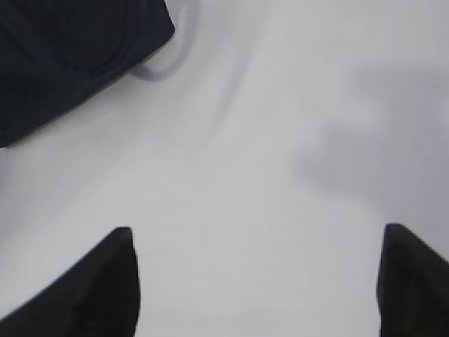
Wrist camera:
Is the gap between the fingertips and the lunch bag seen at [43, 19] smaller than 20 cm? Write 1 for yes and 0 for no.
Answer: 0
